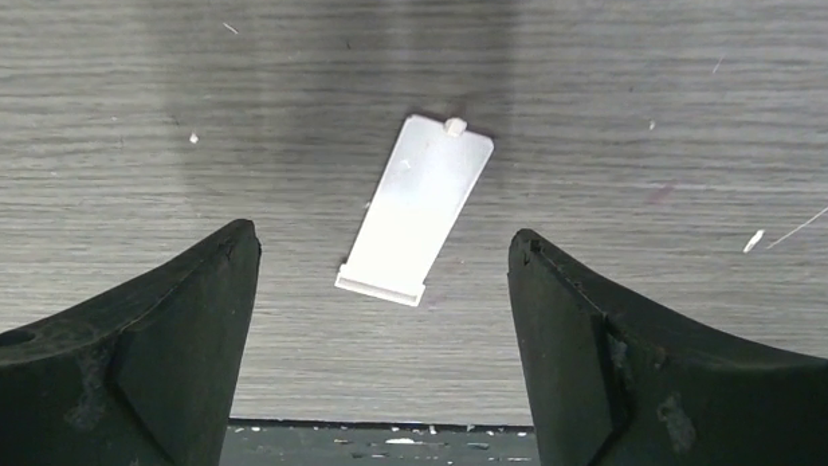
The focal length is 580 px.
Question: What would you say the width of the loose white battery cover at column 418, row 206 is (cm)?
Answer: 2.5 cm

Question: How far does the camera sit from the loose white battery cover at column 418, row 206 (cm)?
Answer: 16.2 cm

